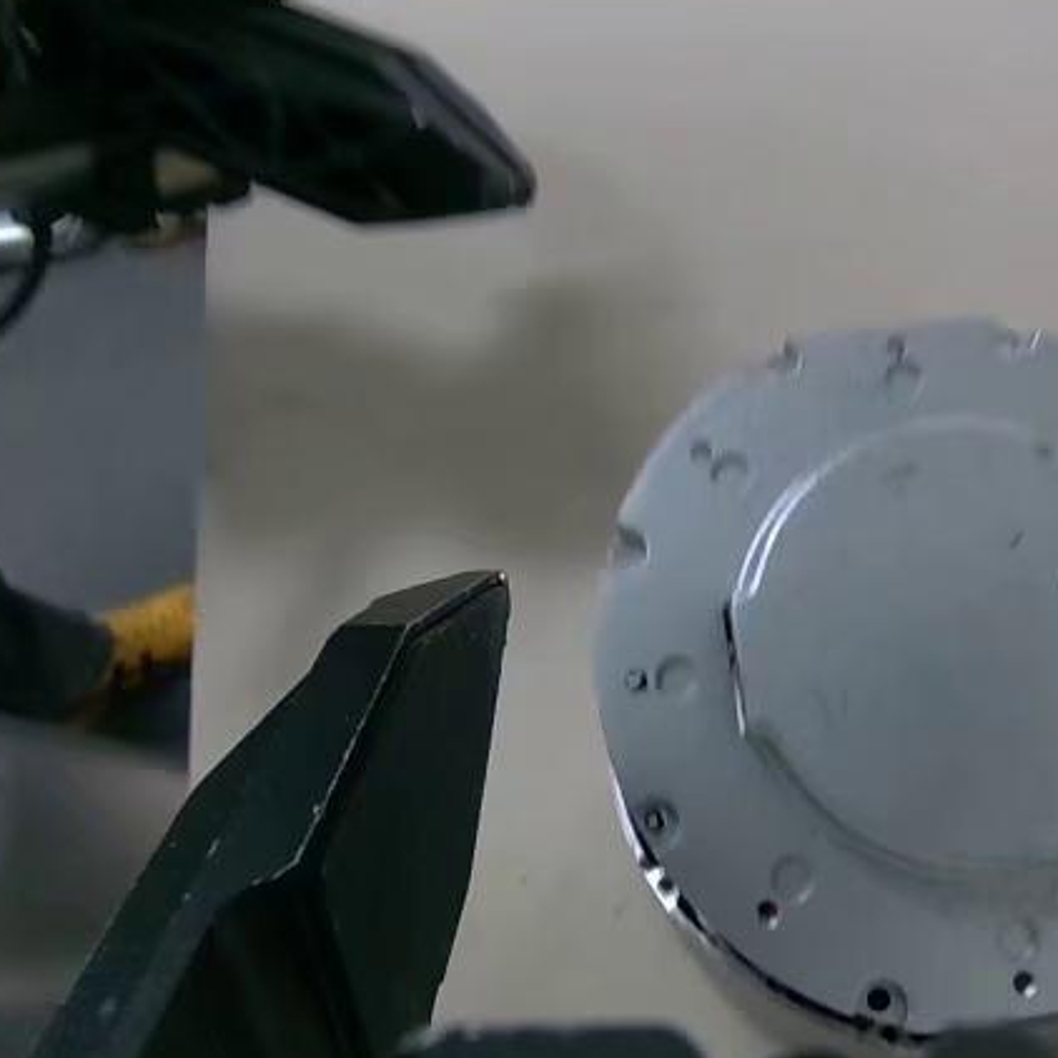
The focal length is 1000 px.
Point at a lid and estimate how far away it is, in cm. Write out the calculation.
Location: (938, 663)
Endpoints: (820, 1012), (1021, 329)
Size in the image = √((1021 − 820)² + (1012 − 329)²) = 712 px
True size ≈ 8.5 cm
Depth = focal length × true size ÷ size in the image = 1000 × 8.5 ÷ 712 = 11.9 cm
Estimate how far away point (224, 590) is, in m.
0.217
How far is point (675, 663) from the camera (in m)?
0.117
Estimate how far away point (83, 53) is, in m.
0.158
